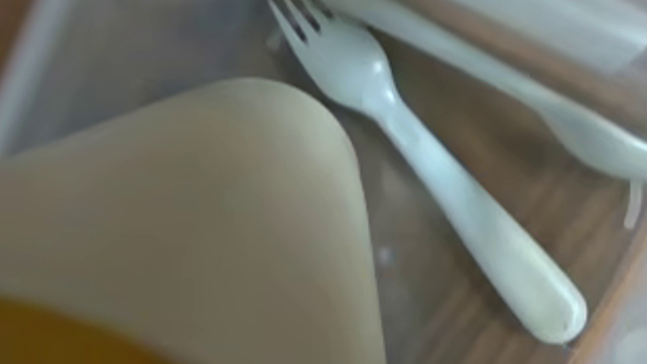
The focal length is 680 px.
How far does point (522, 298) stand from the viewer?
0.768ft

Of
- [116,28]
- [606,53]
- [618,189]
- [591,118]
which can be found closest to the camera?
[606,53]

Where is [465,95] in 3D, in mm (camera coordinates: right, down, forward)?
(51, -31, 239)

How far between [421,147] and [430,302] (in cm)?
5.8

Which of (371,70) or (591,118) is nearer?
(591,118)

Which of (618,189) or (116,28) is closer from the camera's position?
(618,189)

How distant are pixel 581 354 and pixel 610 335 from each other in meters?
0.012

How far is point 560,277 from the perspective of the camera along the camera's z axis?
229mm

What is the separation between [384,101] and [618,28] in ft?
0.303

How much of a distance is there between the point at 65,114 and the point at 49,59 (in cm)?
2.2

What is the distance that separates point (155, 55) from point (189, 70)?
15 mm

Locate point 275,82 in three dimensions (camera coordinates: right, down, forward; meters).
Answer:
(-0.017, -0.037, 0.256)

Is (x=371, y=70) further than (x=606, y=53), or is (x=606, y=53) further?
(x=371, y=70)

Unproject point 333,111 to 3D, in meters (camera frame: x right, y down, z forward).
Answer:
(0.004, -0.026, 0.252)

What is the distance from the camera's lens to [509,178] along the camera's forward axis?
0.238m

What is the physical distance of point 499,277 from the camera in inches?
9.30

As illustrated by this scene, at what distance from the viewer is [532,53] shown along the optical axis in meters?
0.233

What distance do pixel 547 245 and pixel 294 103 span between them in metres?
0.105

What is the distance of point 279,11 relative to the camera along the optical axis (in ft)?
0.823

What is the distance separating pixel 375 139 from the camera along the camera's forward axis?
0.250 m

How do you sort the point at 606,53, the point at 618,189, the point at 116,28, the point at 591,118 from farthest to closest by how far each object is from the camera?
the point at 116,28, the point at 618,189, the point at 591,118, the point at 606,53

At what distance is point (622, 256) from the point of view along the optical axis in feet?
0.755

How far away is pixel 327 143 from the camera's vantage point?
0.243m
